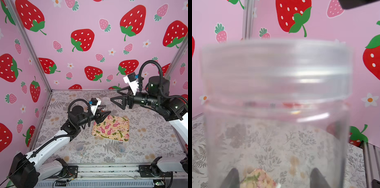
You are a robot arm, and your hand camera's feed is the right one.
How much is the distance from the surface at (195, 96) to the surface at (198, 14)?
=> I get 31.4 centimetres.
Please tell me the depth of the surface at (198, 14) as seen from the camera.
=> It's roughly 50.2 centimetres from the lens.
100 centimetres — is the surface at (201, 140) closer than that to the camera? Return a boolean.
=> True
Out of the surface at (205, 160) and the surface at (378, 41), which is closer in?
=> The surface at (205, 160) is closer.
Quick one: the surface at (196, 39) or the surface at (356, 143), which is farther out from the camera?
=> Farther: the surface at (356, 143)
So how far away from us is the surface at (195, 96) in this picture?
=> About 58.3 centimetres from the camera.
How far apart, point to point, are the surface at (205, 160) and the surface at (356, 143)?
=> 65.8 centimetres or so.
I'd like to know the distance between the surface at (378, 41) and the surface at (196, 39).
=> Around 69.9 centimetres, point to point.
